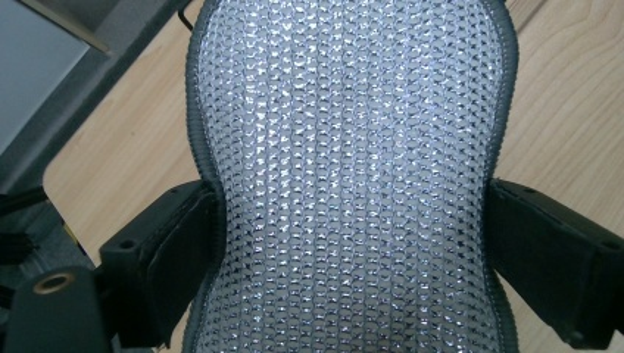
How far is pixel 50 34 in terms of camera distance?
1058 millimetres

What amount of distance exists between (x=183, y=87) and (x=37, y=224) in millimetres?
1164

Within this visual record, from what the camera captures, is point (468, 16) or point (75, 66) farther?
point (75, 66)

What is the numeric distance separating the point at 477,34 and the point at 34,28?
4.572 feet

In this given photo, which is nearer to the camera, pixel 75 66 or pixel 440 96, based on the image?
pixel 440 96

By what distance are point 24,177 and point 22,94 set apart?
12.12 inches

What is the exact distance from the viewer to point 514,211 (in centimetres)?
7.5

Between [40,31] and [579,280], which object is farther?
[40,31]

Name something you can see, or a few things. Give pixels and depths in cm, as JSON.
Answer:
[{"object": "insole", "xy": [353, 169], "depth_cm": 8.2}]

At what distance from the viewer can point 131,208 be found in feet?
1.092

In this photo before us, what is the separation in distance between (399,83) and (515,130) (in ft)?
0.706

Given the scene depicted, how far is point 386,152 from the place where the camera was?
0.081 m

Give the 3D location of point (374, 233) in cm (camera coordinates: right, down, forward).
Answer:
(1.6, 1.4, 8.2)

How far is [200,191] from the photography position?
8.2 centimetres

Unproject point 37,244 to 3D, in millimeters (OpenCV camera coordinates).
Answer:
(-954, 237, 1100)

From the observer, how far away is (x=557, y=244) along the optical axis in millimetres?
65

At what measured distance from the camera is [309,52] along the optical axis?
81mm

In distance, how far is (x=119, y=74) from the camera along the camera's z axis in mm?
1182
